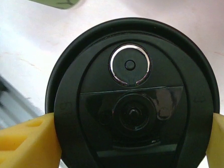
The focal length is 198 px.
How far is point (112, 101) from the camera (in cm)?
8.6
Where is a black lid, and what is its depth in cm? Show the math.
Location: (131, 85)
Opposite edges: (46, 96), (218, 96)
Apparent span = 218 - 46 = 172 px
Physical span ≈ 8.2 cm
Distance = focal length * physical span / apparent span = 198 * 8.2 / 172 = 9.4 cm
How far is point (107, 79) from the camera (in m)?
0.087
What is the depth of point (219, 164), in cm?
7.8
